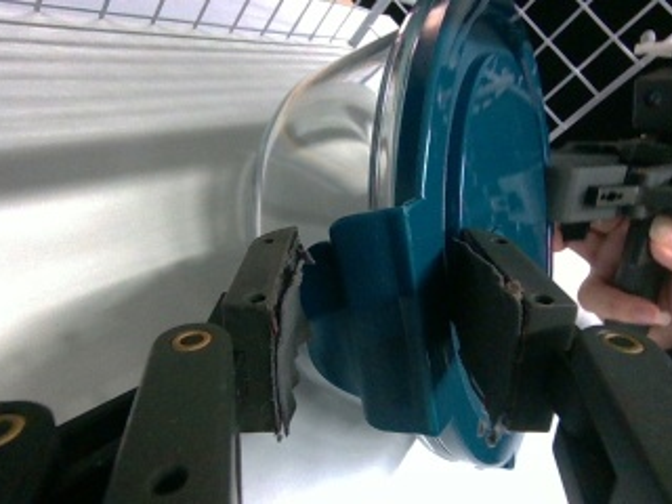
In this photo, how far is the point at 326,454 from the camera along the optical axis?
0.523 feet

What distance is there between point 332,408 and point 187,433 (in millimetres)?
129

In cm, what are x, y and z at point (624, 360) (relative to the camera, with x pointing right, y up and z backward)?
(3.9, -1.4, -6.1)

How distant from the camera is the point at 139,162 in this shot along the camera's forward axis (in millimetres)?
163

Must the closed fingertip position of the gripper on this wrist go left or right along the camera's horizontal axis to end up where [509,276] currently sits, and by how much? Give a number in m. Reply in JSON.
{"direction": "right", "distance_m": 0.021}

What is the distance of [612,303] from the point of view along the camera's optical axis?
0.273 meters

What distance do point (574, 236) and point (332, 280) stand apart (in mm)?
219

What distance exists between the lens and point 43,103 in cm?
15.1

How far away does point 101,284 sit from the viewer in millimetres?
130

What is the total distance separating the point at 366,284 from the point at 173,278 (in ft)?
0.258

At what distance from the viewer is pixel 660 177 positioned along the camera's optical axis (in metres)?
0.205

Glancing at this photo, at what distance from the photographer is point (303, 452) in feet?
0.507

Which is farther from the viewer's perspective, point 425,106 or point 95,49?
point 95,49

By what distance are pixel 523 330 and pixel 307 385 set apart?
114 mm

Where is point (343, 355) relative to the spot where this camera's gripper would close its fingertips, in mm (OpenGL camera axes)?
(-8, -18, -1)

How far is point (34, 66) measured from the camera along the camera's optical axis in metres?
0.157

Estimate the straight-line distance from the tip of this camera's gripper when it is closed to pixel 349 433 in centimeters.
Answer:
8.3

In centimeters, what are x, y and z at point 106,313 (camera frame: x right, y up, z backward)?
(-6.4, -1.7, -12.6)

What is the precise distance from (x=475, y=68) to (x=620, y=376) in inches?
3.95

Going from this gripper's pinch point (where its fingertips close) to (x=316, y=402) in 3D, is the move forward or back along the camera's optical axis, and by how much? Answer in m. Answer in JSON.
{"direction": "forward", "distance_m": 0.055}

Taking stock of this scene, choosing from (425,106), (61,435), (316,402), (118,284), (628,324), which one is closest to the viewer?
(61,435)

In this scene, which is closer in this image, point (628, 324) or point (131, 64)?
point (131, 64)

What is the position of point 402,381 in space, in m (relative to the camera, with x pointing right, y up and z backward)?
(0.014, -0.027, -0.096)

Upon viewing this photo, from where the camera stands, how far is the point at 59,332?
116 mm

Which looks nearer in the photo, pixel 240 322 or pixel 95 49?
pixel 240 322

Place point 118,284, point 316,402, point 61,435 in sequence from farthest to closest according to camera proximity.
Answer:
point 316,402
point 118,284
point 61,435

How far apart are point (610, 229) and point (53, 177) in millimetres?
285
